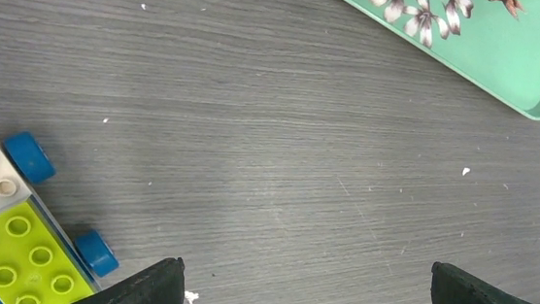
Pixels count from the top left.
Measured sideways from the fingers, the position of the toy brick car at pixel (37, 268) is 12.2 cm left.
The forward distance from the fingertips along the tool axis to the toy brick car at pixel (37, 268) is 2.0 cm.
